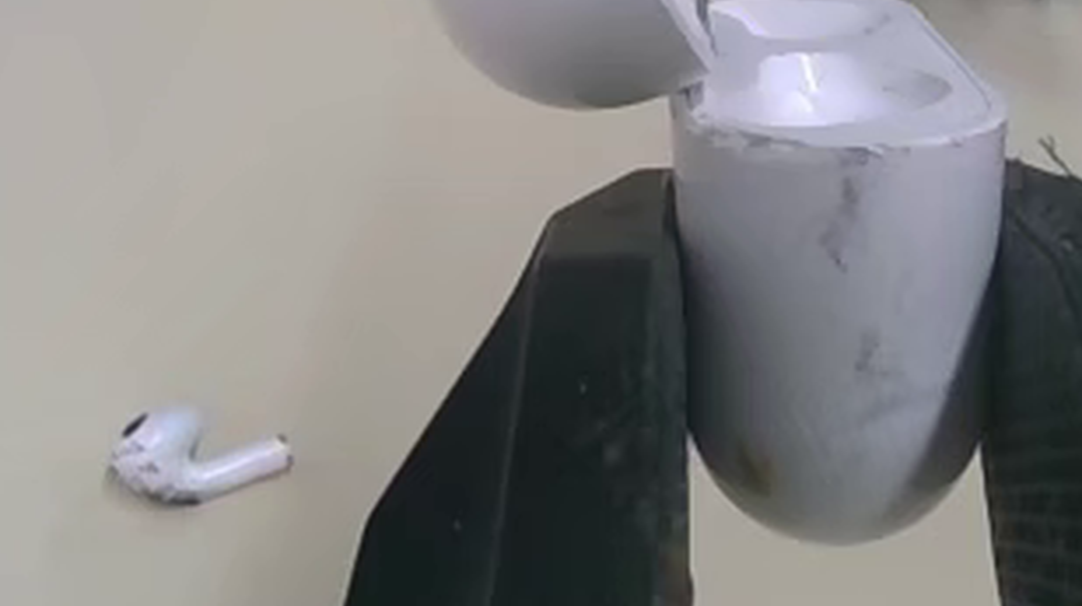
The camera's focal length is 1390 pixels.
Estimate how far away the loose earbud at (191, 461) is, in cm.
25.1
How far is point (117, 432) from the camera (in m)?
0.25
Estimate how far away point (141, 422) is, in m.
0.25
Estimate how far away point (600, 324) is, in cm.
7.5
